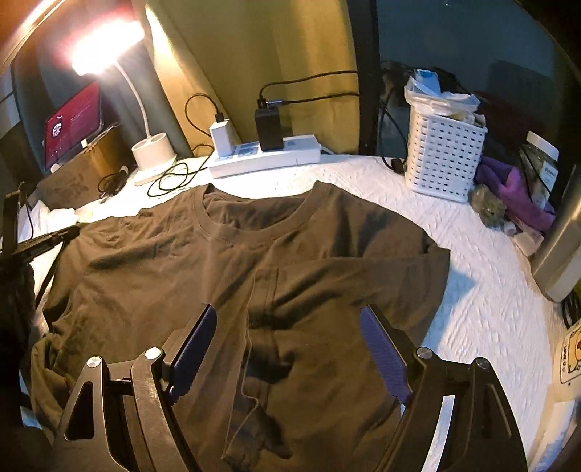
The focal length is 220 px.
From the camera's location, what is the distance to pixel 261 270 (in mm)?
203

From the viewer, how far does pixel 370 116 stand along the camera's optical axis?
285 mm

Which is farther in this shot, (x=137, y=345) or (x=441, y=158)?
(x=441, y=158)

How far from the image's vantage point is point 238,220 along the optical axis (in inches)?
9.87

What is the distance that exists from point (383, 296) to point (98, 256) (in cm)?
35.2

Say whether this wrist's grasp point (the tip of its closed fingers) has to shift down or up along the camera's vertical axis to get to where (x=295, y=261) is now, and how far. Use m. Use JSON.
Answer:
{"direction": "up", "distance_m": 0.024}

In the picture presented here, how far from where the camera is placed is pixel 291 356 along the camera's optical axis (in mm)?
150

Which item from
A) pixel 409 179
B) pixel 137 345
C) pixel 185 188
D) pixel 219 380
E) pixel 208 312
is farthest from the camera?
pixel 185 188

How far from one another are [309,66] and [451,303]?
1.139 ft

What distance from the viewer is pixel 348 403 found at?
117 millimetres

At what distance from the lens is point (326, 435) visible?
105 millimetres

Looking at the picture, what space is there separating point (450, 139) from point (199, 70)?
14.87 inches

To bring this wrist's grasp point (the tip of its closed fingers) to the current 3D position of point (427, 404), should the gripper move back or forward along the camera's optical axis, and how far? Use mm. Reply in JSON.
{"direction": "back", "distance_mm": 85}

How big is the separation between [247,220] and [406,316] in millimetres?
192

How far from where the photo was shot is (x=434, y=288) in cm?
15.9

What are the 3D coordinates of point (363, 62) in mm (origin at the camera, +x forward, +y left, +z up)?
(209, -99, 249)

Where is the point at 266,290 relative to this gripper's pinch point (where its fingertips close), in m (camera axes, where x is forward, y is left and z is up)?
(0.057, 0.021, 0.000)

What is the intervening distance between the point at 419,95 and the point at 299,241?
0.225 m

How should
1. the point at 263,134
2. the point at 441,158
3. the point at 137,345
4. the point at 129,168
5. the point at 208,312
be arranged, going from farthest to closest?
the point at 129,168
the point at 263,134
the point at 441,158
the point at 137,345
the point at 208,312

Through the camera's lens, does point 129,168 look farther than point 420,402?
Yes

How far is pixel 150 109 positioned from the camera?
13.03 inches

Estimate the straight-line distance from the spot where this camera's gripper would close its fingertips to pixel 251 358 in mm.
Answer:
55

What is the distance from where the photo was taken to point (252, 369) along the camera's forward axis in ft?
0.469

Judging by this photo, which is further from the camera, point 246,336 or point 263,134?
point 263,134

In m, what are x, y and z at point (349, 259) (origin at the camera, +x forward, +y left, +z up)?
(0.190, -0.052, -0.011)

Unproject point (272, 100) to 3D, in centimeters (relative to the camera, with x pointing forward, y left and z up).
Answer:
(28.5, 2.6, 22.4)

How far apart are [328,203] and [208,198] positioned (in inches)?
6.38
